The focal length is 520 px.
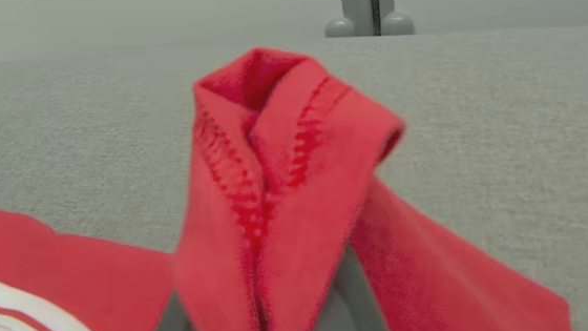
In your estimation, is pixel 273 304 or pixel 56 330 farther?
pixel 56 330

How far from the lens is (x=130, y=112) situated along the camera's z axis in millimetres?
319

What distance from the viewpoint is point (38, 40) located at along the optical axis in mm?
786

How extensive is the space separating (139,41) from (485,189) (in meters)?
0.641

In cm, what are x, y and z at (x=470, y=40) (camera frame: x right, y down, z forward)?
(11.5, -8.2, 33.4)

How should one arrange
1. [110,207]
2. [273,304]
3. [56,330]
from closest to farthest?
[273,304]
[56,330]
[110,207]

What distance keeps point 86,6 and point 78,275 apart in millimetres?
628

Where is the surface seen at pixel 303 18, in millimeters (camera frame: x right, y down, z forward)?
(12, -192, 657)

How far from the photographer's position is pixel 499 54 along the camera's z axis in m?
0.312

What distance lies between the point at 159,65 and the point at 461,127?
0.224 m

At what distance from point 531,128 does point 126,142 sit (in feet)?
0.700

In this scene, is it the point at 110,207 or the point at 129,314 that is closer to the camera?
the point at 129,314

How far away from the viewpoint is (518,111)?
0.256 metres

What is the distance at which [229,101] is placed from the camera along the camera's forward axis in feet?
0.341

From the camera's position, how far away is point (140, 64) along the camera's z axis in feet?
1.257

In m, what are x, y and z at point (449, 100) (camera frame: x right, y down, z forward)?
(0.082, -0.035, 0.272)

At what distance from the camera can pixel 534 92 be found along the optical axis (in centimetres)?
26.8

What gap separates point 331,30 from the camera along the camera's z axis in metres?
0.650

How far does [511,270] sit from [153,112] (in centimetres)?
22.1

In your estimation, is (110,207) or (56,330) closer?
(56,330)

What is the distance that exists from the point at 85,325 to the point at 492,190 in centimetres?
16.6

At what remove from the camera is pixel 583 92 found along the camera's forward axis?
262 mm

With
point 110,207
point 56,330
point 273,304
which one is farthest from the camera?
point 110,207
